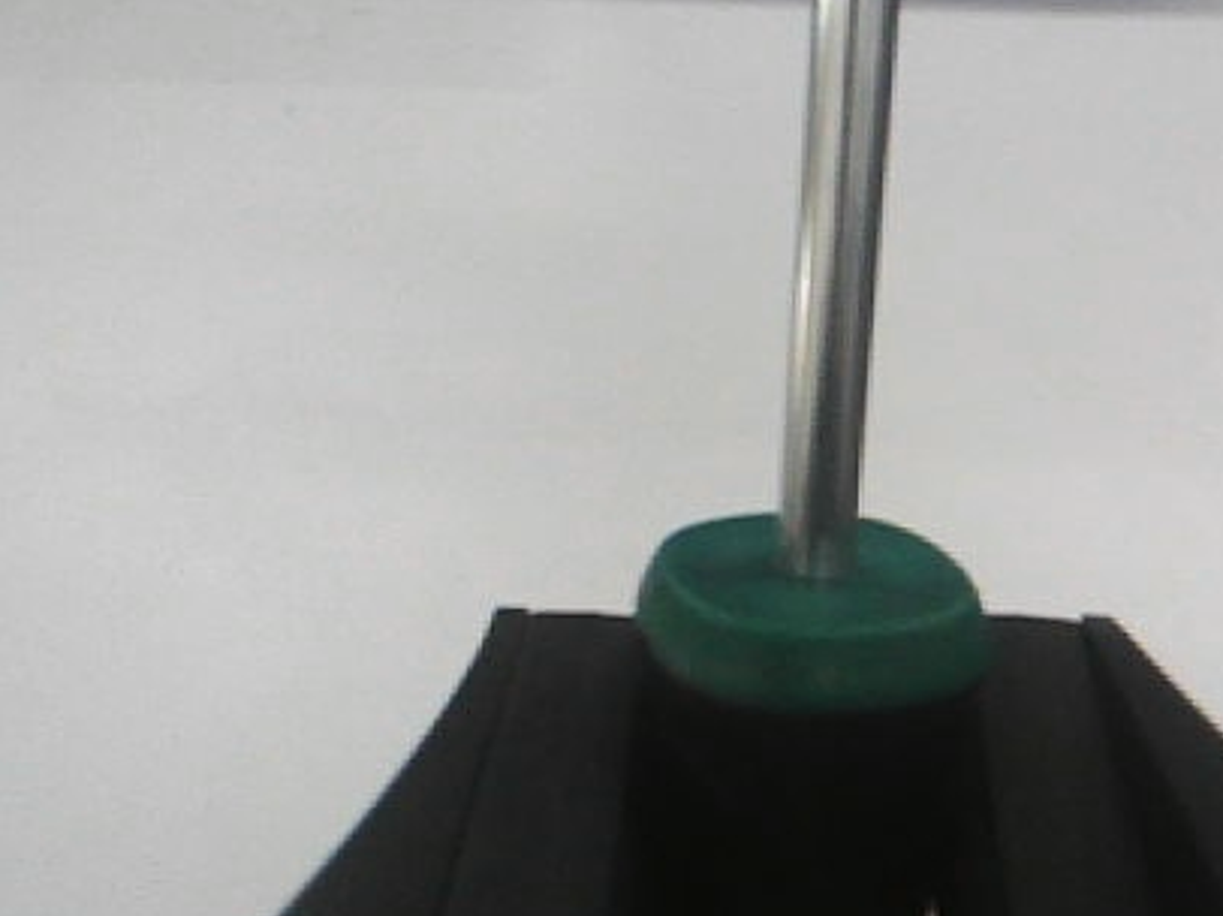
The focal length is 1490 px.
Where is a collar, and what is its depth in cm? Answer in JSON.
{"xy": [811, 613], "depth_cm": 9.3}
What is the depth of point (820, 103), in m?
0.12
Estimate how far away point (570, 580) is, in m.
0.59
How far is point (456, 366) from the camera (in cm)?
67.4
